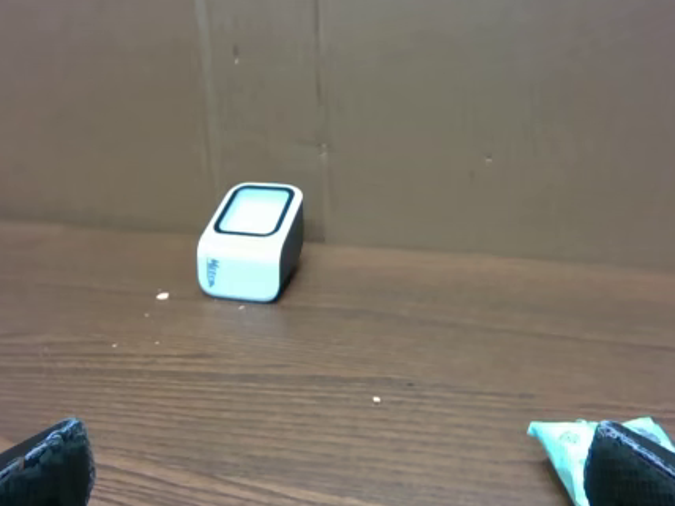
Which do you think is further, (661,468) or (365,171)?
(365,171)

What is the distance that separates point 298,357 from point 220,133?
13.09 inches

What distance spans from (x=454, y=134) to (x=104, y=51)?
44.0 centimetres

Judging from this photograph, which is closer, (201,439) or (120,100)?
(201,439)

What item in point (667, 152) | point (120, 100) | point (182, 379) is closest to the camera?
point (182, 379)

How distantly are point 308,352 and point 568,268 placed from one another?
326 millimetres

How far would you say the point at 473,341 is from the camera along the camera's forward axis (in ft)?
1.49

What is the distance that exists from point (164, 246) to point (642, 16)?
583mm

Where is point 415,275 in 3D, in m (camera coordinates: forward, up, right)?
(0.575, -0.025, 0.087)

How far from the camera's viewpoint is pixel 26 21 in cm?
64.5

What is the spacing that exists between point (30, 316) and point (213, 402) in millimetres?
250

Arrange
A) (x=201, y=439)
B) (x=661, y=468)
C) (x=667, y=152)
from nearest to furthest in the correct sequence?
(x=661, y=468), (x=201, y=439), (x=667, y=152)

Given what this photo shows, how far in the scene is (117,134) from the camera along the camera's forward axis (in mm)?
675

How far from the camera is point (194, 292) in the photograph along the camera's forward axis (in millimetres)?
545

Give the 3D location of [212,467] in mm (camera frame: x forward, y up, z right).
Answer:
(327, -138, -81)

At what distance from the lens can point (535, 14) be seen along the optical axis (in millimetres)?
507

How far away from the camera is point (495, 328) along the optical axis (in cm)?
46.9

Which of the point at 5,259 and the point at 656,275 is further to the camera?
the point at 5,259

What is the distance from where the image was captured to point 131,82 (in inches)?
25.27

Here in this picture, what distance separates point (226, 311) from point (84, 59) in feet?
1.29

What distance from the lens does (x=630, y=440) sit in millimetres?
81

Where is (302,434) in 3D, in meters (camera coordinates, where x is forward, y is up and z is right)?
(0.353, -0.126, -0.025)

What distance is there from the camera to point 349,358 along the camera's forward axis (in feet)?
1.42
